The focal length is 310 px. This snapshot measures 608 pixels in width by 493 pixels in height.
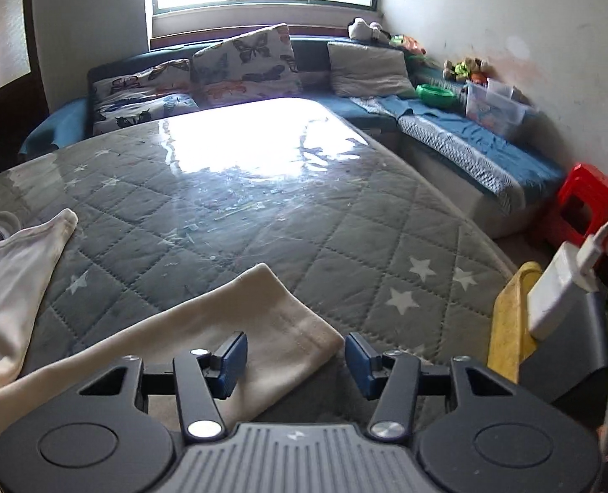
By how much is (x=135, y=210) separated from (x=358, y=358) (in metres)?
0.263

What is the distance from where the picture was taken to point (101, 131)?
51.27 inches

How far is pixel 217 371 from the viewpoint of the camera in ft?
0.302

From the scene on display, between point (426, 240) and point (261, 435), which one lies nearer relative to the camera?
point (261, 435)

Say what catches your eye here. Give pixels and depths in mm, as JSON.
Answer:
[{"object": "table", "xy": [254, 208], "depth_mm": 279}]

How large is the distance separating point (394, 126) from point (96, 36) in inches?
75.70

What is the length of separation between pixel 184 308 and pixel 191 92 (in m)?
1.825

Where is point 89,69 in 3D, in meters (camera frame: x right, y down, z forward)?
(-1.344, -1.161, 1.389)

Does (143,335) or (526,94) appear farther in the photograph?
(526,94)

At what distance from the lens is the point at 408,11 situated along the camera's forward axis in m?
2.019

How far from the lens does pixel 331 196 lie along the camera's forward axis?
29.8 cm

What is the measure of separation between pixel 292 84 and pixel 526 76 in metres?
1.476

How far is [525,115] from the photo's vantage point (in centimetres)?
127.1

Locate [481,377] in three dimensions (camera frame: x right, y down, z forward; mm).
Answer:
(50, 36, 71)

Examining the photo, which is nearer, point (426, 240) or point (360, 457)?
point (360, 457)

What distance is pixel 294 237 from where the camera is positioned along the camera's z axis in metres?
0.250

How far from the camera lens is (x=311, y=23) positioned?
2206 mm

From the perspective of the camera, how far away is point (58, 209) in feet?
0.919
